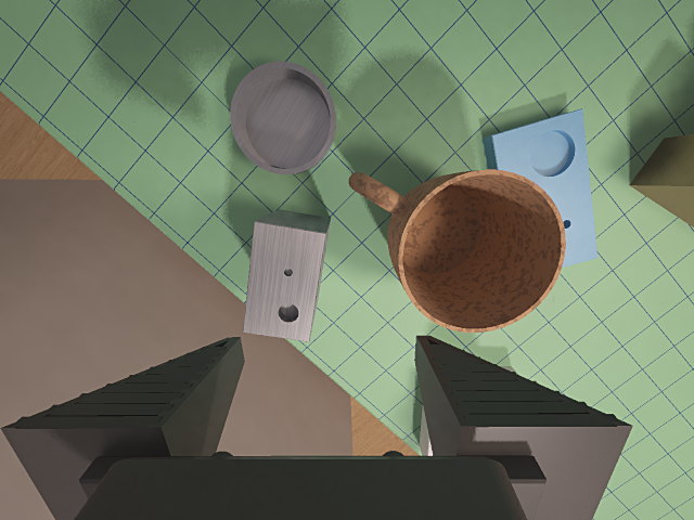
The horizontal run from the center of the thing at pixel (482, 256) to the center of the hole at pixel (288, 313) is 10 cm.
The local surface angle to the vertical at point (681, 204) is 0°.
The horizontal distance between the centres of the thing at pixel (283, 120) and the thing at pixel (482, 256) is 12 cm.
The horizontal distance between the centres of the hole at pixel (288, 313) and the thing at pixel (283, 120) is 10 cm.
